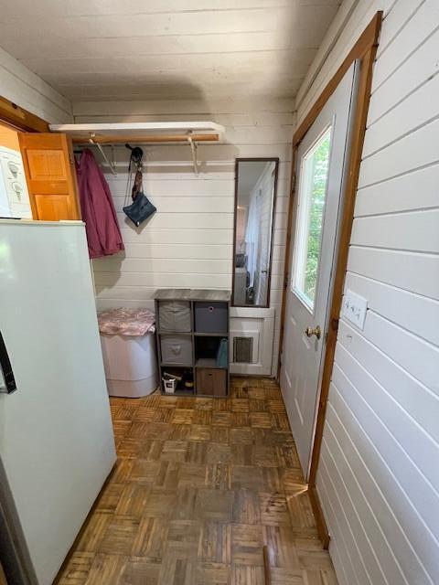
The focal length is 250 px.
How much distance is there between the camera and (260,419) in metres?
2.00

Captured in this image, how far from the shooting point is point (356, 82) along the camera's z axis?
37.5 inches

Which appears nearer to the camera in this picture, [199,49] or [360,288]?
[360,288]

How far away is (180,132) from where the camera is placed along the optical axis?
1898 millimetres

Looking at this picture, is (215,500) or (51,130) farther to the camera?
(51,130)

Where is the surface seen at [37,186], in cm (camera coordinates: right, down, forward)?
(-129, -75, 179)

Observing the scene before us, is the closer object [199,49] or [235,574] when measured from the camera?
[235,574]

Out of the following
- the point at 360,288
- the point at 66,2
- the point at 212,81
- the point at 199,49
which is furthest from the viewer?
the point at 212,81

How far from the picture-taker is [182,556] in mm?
1151

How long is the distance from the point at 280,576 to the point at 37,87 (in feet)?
10.3

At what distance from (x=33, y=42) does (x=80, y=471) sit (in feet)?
7.55

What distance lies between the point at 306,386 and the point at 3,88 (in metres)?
2.54

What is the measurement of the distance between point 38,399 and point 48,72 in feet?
6.82

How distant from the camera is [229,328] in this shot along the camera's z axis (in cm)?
215

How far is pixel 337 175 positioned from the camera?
1.11 m

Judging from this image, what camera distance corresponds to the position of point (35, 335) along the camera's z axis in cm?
93

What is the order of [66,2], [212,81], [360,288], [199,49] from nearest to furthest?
[360,288]
[66,2]
[199,49]
[212,81]

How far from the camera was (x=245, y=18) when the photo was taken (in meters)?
1.22

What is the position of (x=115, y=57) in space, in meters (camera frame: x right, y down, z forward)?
(-0.62, -1.41, 1.50)

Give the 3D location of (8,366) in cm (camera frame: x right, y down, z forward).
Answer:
(-68, 24, 81)

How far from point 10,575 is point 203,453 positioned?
101 cm

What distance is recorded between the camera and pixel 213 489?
1.45 m

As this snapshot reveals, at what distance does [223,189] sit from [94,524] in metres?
2.33
